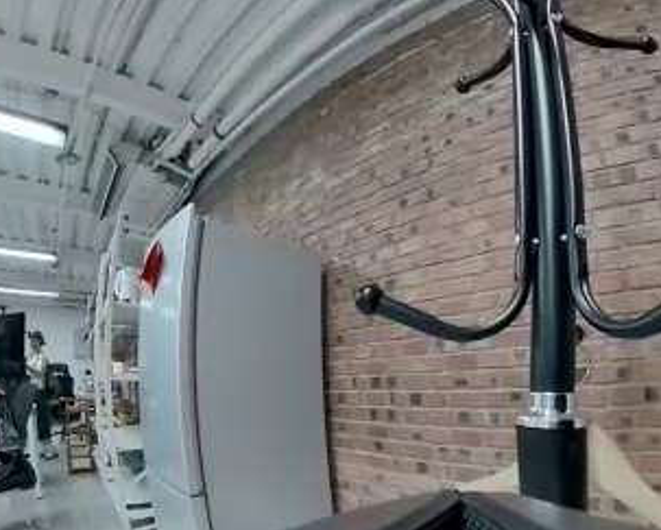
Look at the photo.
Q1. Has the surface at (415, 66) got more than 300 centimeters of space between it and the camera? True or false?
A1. False.

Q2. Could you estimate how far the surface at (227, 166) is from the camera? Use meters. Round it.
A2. ~2.68 meters.

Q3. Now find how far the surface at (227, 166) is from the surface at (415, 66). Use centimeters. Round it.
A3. ~172 centimeters.

